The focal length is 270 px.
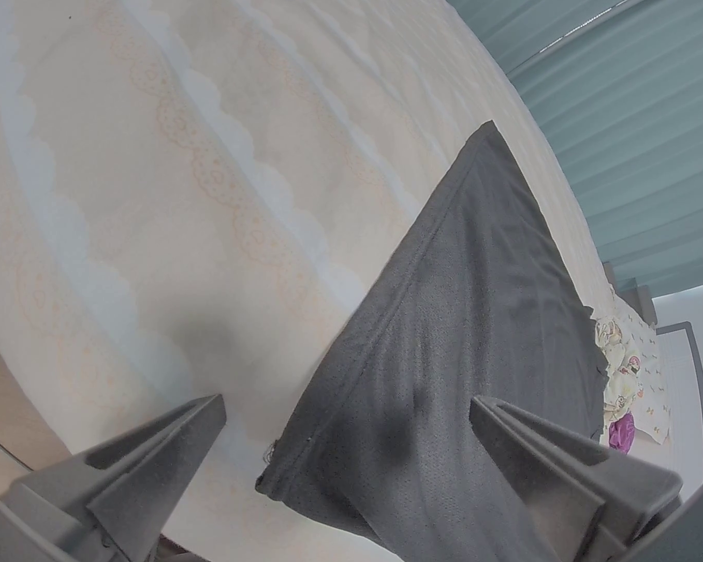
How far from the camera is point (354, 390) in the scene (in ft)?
0.352

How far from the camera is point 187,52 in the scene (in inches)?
3.67

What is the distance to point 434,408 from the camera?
129 mm

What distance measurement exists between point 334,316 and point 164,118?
11.0cm

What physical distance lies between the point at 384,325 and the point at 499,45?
1656mm

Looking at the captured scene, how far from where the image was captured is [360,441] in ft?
0.333

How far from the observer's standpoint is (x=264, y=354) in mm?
92

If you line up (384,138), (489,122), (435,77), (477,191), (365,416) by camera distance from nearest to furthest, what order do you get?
(365,416) < (384,138) < (477,191) < (435,77) < (489,122)

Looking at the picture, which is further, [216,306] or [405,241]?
[405,241]

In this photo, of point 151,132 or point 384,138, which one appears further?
point 384,138

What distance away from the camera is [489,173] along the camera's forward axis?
0.256m

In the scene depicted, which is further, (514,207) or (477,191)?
(514,207)

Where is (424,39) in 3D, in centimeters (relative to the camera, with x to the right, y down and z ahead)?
(11.5, -36.7, 31.4)

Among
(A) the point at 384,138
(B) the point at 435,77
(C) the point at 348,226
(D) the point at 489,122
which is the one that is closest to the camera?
(C) the point at 348,226

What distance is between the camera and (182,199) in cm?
8.6

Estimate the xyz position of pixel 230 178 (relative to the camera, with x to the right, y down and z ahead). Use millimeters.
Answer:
(-49, -41, 99)

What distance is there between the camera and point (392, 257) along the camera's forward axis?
0.140m

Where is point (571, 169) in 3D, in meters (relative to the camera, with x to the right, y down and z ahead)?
(1.223, -0.605, 1.164)

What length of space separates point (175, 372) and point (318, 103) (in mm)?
153

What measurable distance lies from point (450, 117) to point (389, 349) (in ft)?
0.827

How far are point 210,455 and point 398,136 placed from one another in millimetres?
208

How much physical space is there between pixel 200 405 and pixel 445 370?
0.119m

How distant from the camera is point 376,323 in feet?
0.403
